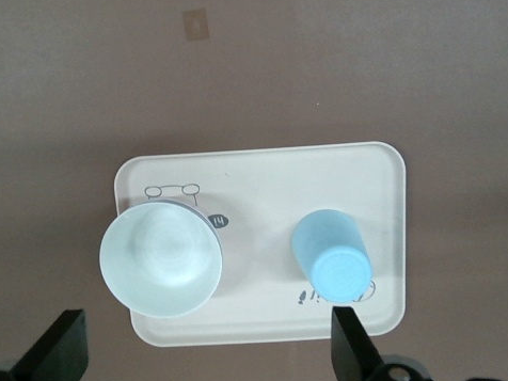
Hey, is the hand aimed at the light blue cup seen at column 327, row 242 to within about 0.05m? (Y/N)
N.
if the hand moves 0.1m straight ahead, does it still fall short of the white cup seen at column 161, row 251
(Y/N)
Y.
Looking at the gripper, is the white cup seen at column 161, row 251 off to its left or its right? Tell me briefly.
Left, that's it.
How far ahead of the fingertips, in the direction they point, is the light blue cup seen at column 327, row 242? In m, please. Tell me briefly.
Roughly 0.215m ahead of the tips.
